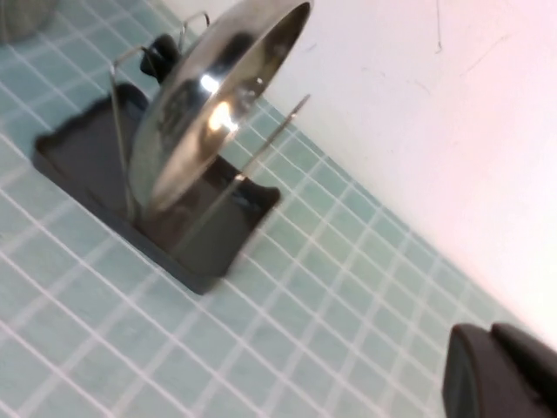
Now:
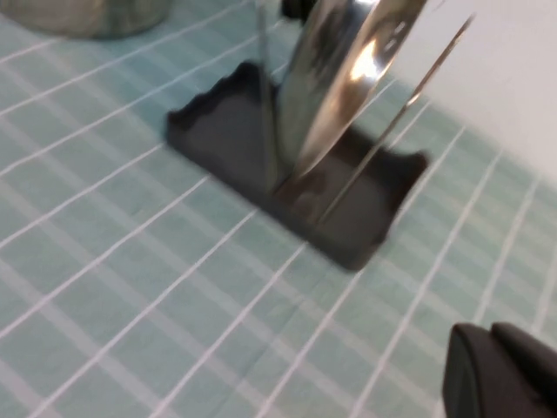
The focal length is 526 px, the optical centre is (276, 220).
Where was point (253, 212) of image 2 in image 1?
[114, 237]
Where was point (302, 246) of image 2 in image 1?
[156, 271]
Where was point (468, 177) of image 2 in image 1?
[319, 206]
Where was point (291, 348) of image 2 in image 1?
[132, 368]
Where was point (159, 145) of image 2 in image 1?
[26, 167]
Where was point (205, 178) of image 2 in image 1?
[70, 202]
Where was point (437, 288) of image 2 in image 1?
[273, 310]
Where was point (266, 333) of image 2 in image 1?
[111, 354]
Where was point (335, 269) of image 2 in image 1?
[184, 293]
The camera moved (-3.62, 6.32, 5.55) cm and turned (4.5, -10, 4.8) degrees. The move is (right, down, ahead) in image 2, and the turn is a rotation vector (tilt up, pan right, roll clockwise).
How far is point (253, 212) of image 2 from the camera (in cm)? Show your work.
Match in image 1: (114, 237)
Lens distortion: small
Corrected for the turn = (114, 237) rotated by (-4.5, 10, -4.8) degrees = (213, 287)
Shift in y = 287 - 212 = 75 px
Pixels from centre = 287 - 220 = 67 px
Depth = (focal length * move down - pixels from centre * move ahead) / shift = (526 * 6.32 - 67 * 5.55) / 75 = (3324.32 - 371.85) / 75 = 2952.47 / 75 = 39.4 cm
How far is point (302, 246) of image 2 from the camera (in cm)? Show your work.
Match in image 1: (156, 271)
Lens distortion: small
Corrected for the turn = (156, 271) rotated by (-4.5, 10, -4.8) degrees = (255, 317)
Shift in y = 317 - 246 = 71 px
Pixels from centre = 317 - 220 = 97 px
Depth = (focal length * move down - pixels from centre * move ahead) / shift = (526 * 6.32 - 97 * 5.55) / 71 = (3324.32 - 538.35) / 71 = 2785.97 / 71 = 39.2 cm
